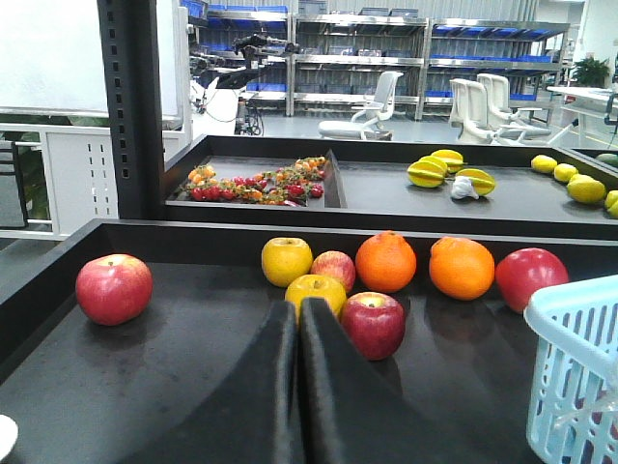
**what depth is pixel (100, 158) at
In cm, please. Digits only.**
149.6

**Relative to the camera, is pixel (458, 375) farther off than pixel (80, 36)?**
no

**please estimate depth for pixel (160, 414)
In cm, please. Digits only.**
49.5

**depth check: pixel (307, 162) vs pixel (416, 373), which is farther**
pixel (307, 162)

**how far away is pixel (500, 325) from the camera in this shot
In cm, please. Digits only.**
67.6

